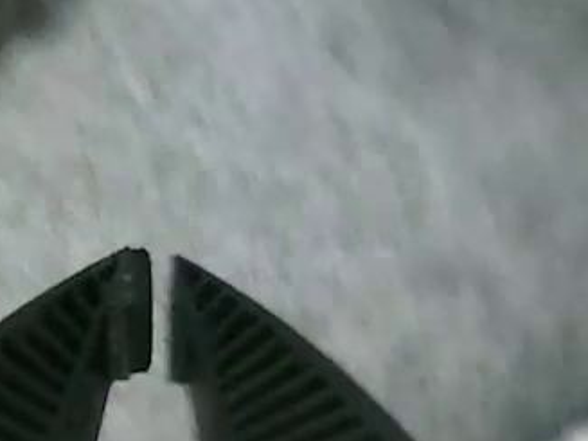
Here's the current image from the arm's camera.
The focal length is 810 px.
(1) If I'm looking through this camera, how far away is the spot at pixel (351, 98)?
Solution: 0.200 m
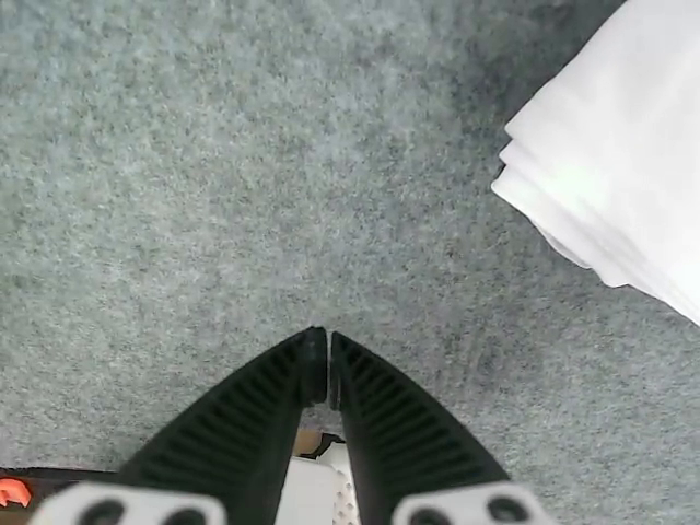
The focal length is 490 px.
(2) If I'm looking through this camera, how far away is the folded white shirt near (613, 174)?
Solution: 0.156 m
